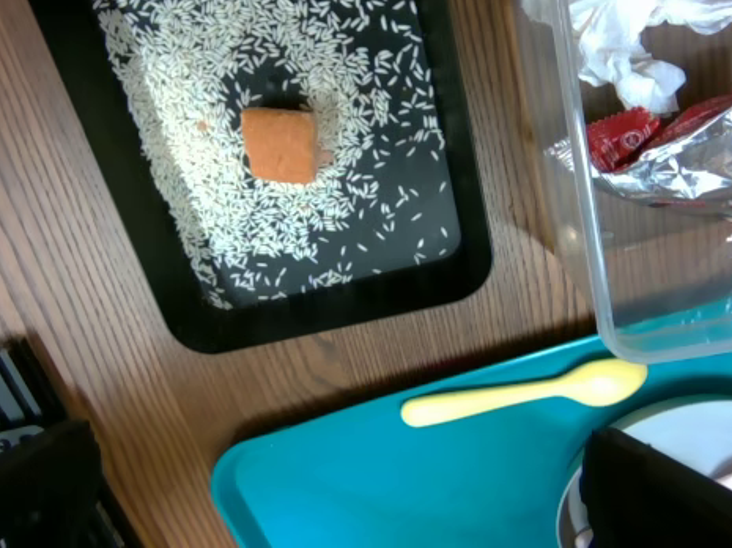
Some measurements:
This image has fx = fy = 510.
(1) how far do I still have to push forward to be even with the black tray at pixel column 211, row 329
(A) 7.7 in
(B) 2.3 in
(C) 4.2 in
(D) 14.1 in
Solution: A
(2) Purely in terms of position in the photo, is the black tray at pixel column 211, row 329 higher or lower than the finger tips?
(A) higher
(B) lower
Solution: A
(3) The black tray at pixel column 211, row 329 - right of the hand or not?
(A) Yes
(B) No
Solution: B
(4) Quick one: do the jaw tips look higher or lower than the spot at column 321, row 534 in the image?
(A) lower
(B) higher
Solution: B
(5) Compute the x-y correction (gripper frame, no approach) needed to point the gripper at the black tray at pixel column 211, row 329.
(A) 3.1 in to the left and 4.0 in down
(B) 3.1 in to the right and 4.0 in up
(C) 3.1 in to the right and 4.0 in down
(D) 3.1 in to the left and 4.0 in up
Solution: A
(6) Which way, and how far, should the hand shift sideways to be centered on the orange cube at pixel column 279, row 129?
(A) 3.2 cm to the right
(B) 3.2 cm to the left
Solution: B
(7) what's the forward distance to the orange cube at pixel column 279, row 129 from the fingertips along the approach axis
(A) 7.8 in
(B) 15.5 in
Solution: A
